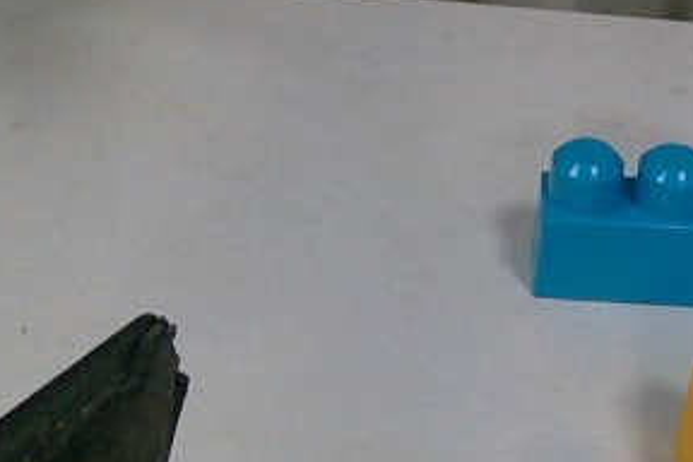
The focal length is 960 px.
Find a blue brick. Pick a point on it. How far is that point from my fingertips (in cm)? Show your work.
Where the fingertips would meet: at (573, 349), depth: about 10.2 cm
Blue brick: at (665, 234), depth: about 35.2 cm
Ahead = object depth - fingertip depth = 35.2 - 10.2 = 25.0 cm
Right of the fingertips: about 5.9 cm
Down from the fingertips: about 0.3 cm
Distance = sqrt(ahead^2 + right^2 + down^2) = sqrt(25.0^2 + 5.9^2 + 0.3^2) = 25.7 cm
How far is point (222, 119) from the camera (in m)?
0.474
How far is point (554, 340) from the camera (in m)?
0.354
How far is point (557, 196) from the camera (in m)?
0.354
